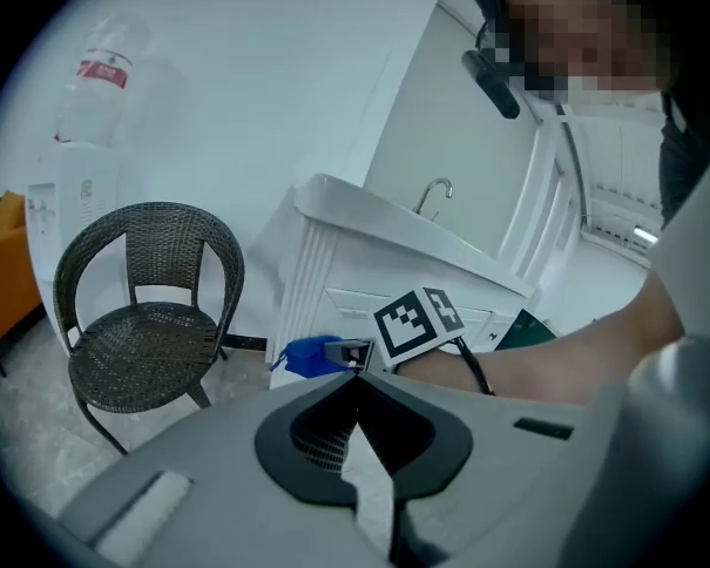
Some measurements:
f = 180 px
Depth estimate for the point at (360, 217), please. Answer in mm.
204
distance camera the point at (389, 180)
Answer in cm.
84.9
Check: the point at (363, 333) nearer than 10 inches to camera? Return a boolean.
False
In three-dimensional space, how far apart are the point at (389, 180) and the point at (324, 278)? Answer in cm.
83.1
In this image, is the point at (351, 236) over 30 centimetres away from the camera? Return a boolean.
False
